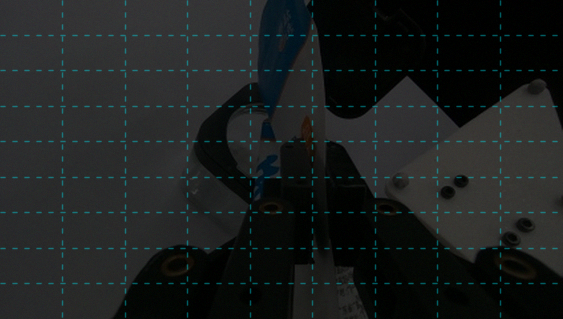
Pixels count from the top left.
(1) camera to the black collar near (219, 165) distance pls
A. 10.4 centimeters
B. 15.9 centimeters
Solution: B
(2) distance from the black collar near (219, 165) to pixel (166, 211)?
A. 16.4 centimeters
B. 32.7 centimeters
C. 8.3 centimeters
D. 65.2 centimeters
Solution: C
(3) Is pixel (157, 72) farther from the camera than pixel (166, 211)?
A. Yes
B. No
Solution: A
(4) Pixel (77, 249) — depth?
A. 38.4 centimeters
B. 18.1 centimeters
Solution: B
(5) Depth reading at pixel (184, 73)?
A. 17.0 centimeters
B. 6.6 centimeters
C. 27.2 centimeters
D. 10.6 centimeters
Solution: C
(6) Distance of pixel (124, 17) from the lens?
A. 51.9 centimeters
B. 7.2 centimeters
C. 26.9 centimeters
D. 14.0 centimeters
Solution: C
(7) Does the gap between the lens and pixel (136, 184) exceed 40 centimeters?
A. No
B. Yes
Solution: A
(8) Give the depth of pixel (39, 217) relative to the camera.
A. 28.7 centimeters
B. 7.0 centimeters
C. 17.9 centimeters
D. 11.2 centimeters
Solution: C
